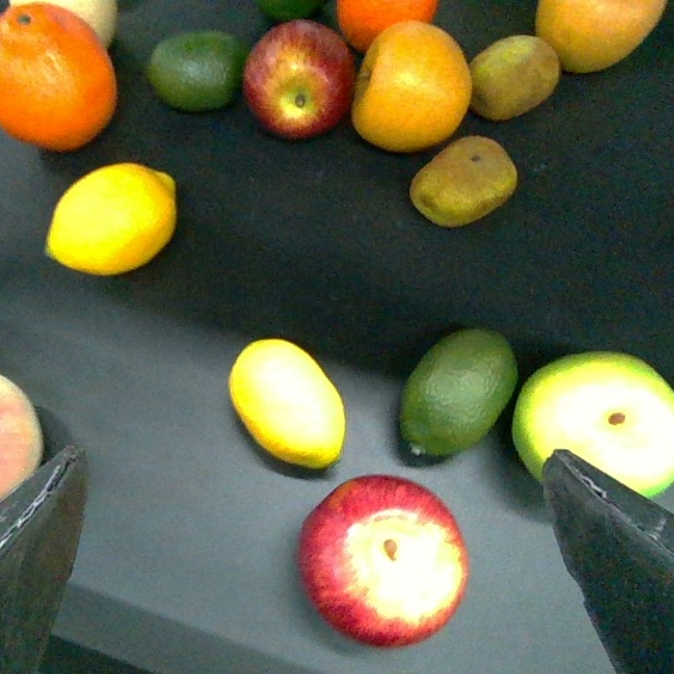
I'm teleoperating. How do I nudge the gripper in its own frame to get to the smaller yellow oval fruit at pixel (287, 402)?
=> 4 mm right; 118 mm down; 182 mm forward
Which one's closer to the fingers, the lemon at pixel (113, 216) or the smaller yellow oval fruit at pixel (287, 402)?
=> the smaller yellow oval fruit
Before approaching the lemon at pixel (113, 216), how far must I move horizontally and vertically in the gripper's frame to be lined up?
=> 103 mm left; 35 mm down
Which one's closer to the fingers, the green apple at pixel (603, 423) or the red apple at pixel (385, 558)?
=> the red apple
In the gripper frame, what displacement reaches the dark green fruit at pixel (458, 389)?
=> 101 mm right; 112 mm down; 186 mm forward
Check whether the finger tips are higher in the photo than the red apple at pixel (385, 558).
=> yes
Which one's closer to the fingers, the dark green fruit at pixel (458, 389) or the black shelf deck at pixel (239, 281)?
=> the dark green fruit
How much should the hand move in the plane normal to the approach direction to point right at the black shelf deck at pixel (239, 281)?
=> 27 mm left; 90 mm down
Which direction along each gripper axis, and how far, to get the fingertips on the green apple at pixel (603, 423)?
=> 171 mm right; 115 mm down; 159 mm forward
